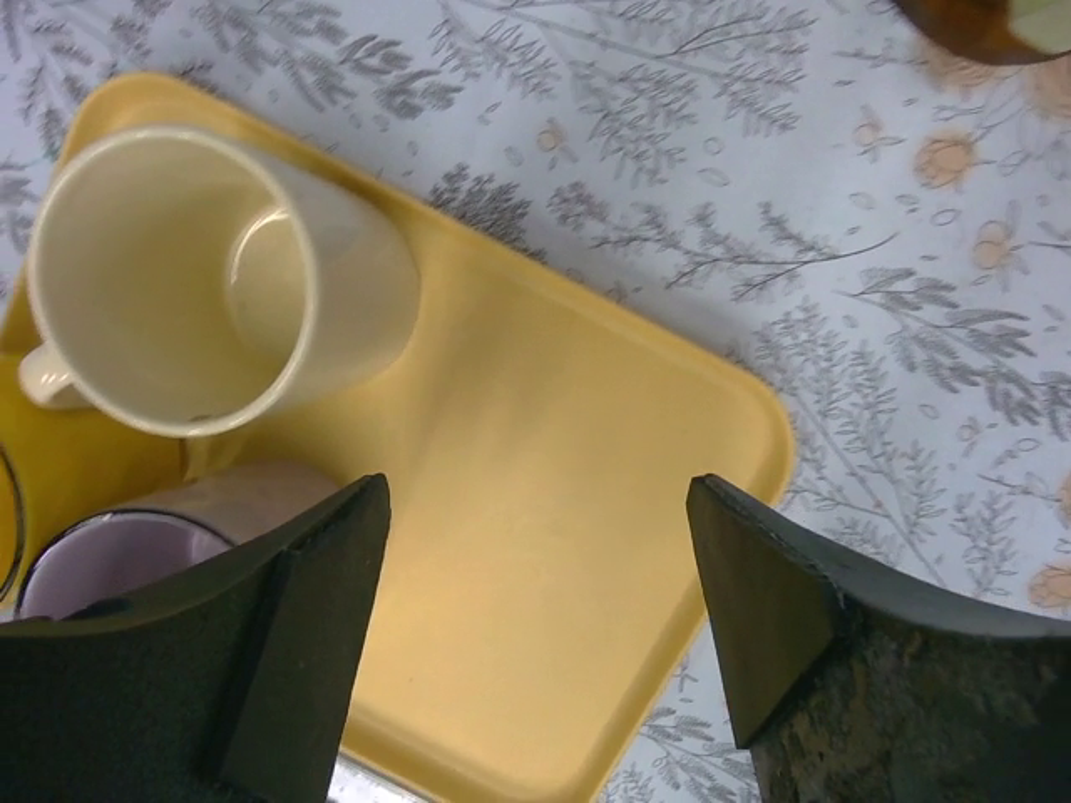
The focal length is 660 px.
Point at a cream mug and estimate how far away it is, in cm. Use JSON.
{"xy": [213, 285], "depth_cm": 24.7}
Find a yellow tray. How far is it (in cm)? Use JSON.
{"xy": [541, 427], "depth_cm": 26.3}
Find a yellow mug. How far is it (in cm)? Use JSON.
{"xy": [72, 464], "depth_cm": 21.3}
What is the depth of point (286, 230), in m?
0.251
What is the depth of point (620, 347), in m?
0.255
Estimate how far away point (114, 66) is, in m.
0.258
